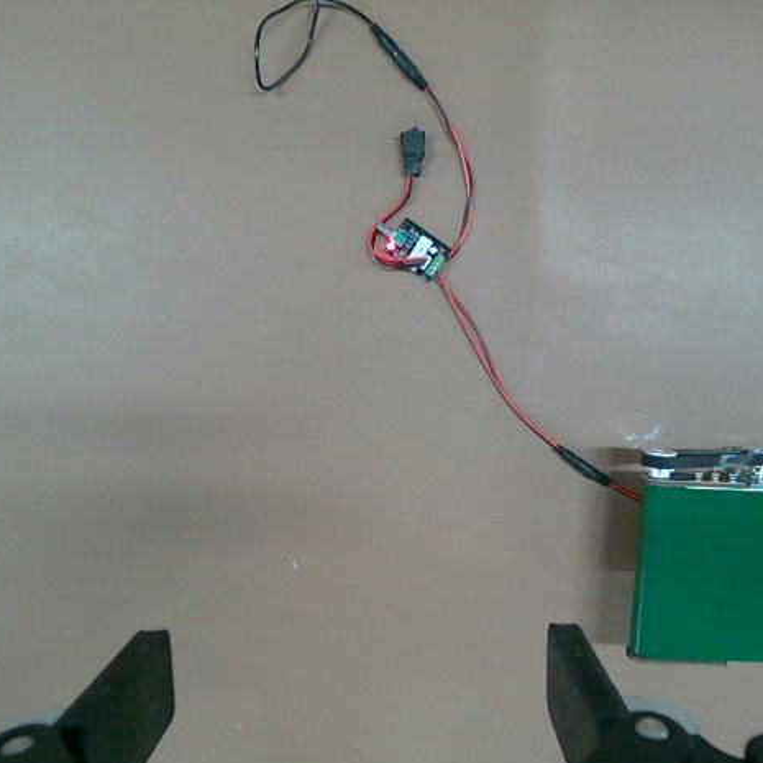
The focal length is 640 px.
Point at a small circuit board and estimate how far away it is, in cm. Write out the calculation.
Position in the image: (425, 253)
Opposite edges: (396, 229), (441, 268)
Size in pixels = √((441 - 396)² + (268 - 229)²) = 60 px
Real size ≈ 5.1 cm
Depth = focal length × real size / size in pixels = 640 × 5.1 / 60 = 54.4 cm
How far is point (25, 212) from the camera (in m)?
0.557
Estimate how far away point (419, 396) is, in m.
0.577
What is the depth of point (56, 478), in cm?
58.4
